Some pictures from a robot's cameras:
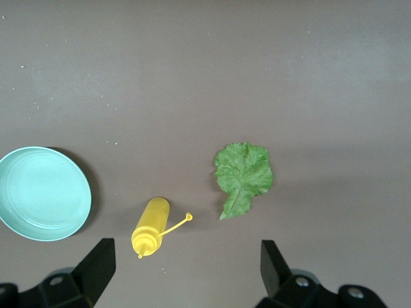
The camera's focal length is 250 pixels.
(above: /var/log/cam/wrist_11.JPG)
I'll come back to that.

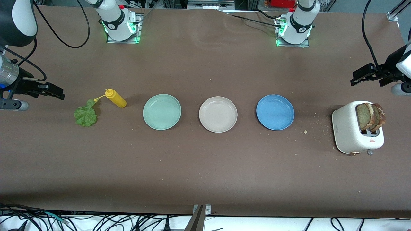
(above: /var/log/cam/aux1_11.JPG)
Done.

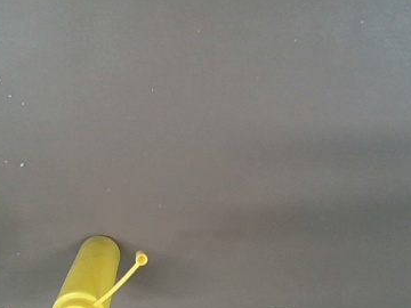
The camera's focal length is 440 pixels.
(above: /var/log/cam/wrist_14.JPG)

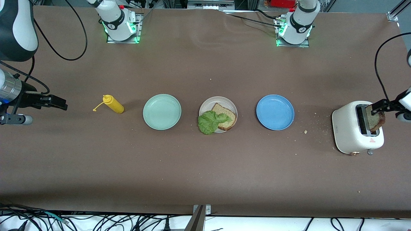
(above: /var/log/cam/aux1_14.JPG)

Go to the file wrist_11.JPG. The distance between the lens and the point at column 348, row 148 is 50.4 centimeters.
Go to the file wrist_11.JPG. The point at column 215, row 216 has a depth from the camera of 53.0 centimeters.
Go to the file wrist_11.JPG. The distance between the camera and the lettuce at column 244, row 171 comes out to 50.1 centimeters.
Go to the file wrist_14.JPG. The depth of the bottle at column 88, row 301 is 37.3 centimeters.
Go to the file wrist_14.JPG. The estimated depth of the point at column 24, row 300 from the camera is 51.0 centimeters.
